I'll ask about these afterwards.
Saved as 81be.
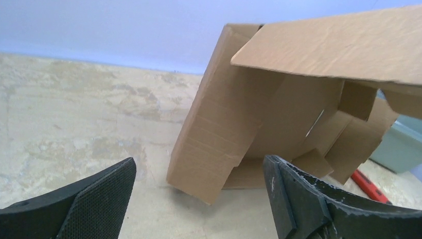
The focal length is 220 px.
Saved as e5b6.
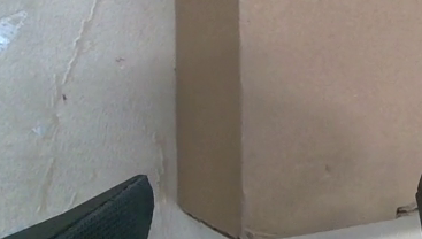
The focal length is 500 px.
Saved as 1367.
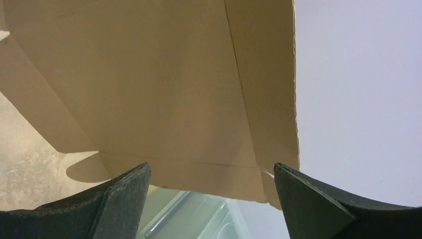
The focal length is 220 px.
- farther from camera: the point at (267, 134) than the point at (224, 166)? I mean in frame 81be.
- Yes
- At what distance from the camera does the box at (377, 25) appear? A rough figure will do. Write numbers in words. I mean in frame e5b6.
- Seven inches
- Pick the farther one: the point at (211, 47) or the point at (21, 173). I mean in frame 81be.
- The point at (211, 47)
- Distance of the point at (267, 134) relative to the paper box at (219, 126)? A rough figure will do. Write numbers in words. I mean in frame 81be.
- Six inches
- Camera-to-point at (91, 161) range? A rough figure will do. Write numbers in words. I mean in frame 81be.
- Twelve inches
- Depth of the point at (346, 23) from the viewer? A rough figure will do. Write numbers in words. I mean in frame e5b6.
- Seven inches
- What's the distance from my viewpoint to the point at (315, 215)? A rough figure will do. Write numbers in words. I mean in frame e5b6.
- Six inches
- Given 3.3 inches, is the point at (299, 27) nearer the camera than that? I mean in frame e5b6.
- No
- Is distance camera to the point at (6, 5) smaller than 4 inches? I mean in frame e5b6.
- No
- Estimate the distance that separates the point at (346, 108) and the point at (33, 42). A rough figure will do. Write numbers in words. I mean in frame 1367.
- Twenty inches
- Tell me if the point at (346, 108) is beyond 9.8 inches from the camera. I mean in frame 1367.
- Yes
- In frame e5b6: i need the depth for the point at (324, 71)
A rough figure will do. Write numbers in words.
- Six inches
